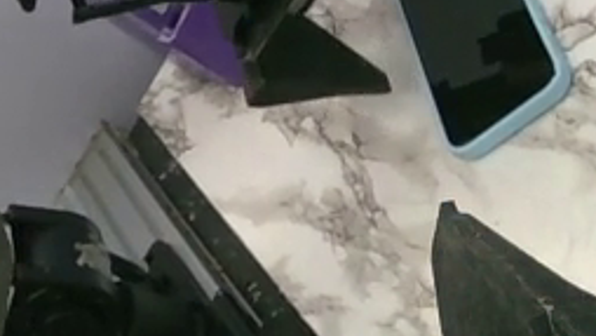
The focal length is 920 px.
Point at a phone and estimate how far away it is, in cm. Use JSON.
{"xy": [482, 38], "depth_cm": 49.7}
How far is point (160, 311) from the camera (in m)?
0.569
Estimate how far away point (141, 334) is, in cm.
55.3
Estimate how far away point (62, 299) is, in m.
0.507
